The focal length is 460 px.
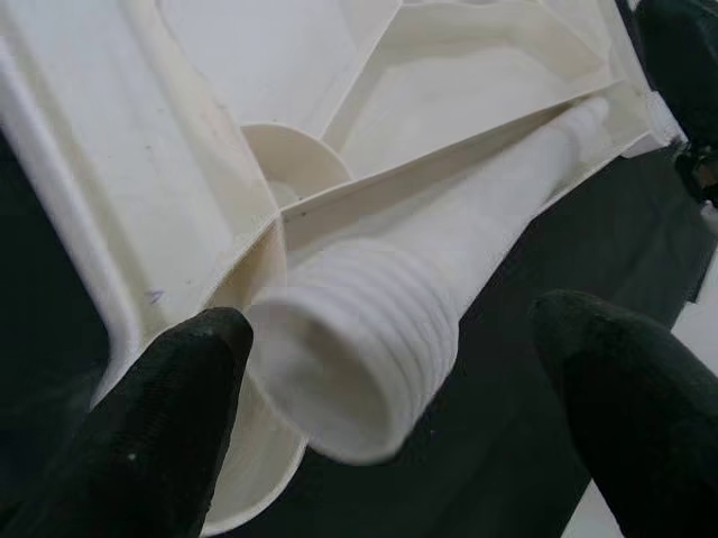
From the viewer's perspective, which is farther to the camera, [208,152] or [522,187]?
[522,187]

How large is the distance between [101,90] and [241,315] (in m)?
0.068

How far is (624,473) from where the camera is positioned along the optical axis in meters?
0.069

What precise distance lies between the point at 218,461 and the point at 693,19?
19.3 centimetres

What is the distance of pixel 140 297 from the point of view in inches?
4.09

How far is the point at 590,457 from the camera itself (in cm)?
7.7

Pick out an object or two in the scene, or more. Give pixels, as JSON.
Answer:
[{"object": "corner socket", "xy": [282, 163]}]

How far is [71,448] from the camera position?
6.1cm

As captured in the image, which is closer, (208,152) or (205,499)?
(205,499)

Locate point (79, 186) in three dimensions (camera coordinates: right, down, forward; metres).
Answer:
(-0.064, -0.019, 0.102)

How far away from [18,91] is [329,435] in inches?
4.00

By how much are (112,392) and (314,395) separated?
0.043 meters

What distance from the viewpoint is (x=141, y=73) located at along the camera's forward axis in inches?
4.64

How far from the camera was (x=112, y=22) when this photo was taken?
11.6 cm

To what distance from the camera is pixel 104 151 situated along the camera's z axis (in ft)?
0.352

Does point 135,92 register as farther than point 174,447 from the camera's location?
Yes

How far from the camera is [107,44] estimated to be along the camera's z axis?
4.49 inches

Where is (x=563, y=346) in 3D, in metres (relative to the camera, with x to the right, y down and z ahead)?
(0.036, 0.014, 0.084)
